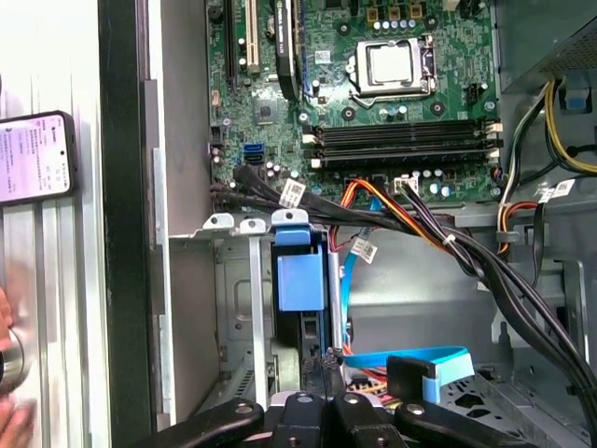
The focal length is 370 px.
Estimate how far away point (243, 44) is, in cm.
31.3
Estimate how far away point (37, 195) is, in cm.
33.8
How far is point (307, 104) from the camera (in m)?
0.317
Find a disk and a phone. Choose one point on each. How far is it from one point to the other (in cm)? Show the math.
Disk: at (300, 309), depth ≈ 17.4 cm
Phone: at (36, 157), depth ≈ 33.8 cm
Offset in the image plane ≈ 26.4 cm
Depth offset = 33.8 - 17.4 = 16.4 cm
Distance = sqrt(offset in the image plane^2 + depth offset^2) = sqrt(26.4^2 + 16.4^2) = 31.1 cm
